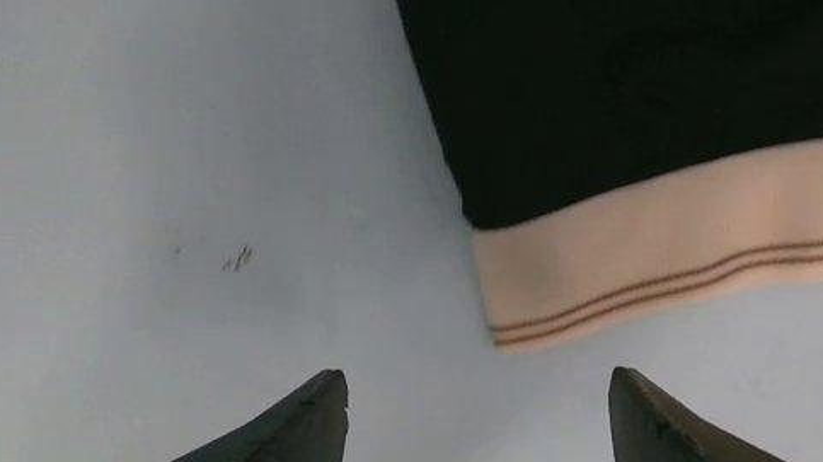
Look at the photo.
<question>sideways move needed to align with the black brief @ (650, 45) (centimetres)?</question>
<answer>4.0 right</answer>
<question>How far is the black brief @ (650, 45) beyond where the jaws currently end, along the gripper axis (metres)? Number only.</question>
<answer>0.058</answer>
